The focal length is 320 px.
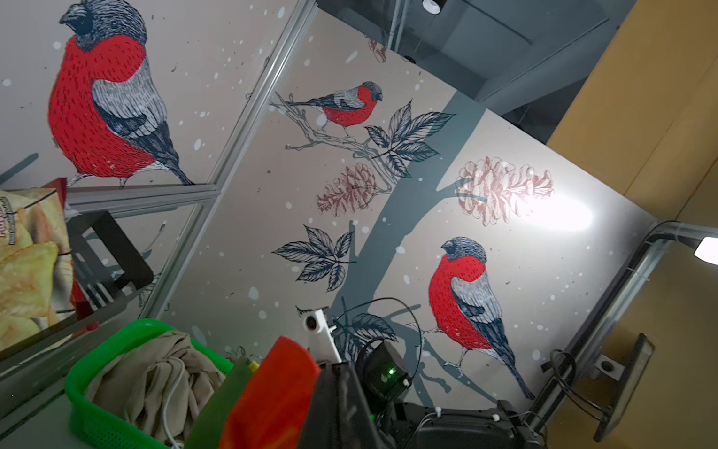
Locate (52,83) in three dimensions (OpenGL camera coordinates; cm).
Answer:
(-35.7, 15.3, -33.0)

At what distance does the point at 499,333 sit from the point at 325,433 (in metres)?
0.921

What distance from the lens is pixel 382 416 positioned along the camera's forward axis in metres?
0.540

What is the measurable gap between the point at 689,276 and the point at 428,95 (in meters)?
0.803

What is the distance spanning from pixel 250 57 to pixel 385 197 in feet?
1.473

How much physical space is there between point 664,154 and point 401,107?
2.548 ft

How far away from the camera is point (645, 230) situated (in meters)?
0.846

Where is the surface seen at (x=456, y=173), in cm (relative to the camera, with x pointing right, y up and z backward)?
(24.1, 12.3, -81.4)

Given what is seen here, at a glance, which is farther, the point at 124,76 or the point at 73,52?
the point at 124,76

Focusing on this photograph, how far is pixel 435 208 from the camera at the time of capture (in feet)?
2.721

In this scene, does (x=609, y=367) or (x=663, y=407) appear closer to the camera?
(x=609, y=367)

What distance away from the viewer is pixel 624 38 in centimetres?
140.8

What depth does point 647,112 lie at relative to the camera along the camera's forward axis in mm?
1090

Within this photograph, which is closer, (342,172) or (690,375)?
(342,172)

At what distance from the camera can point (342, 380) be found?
0.089m

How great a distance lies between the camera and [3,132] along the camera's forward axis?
0.310 m

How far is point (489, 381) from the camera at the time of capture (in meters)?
0.907
